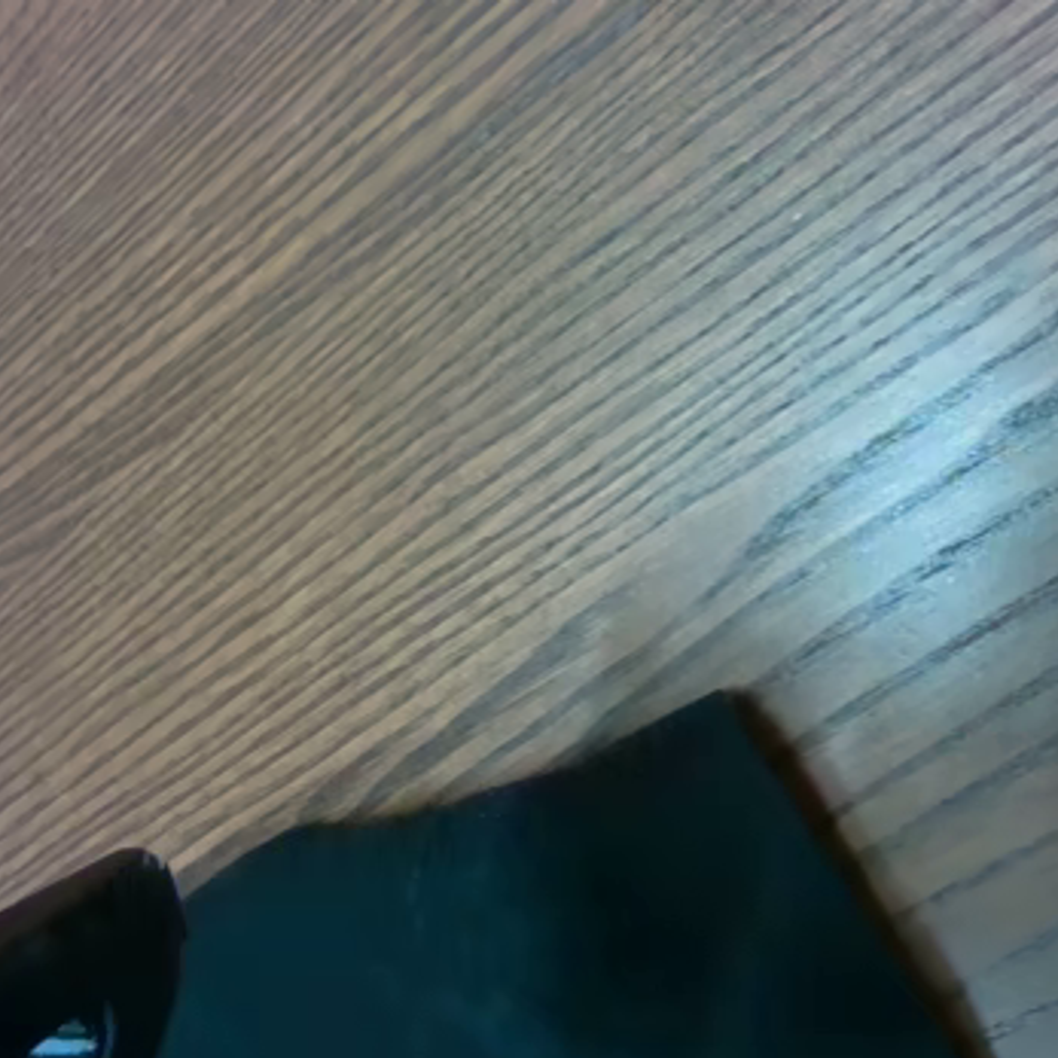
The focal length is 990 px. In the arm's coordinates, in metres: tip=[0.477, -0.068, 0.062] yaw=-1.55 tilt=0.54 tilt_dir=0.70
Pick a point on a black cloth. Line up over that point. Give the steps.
Black cloth: at (577, 934)
Spot straight below the gripper: (793, 758)
Error right in the picture ≈ -0.037 m
Error up in the picture ≈ -0.033 m
Picture right, in the arm's axes = (cos(yaw), sin(yaw)) = (cos(-1.55), sin(-1.55)) = (0.021, -1.000)
Picture up, in the arm's axes = (-sin(yaw), cos(yaw)) = (1.000, 0.021)
Move = error right · picture right + error up · picture up = -0.037 · (0.021, -1.000) + (-0.033) · (1.000, 0.021) = (-0.034, 0.036) m
New position = tip + move = (0.477, -0.068) + (-0.034, 0.036) = (0.443, -0.032) m
Distance to move = √((-0.034)² + 0.036²) = 0.050 m
Lined up before moving (within 0.02 m)? 0.050 ≥ 0.02, so no
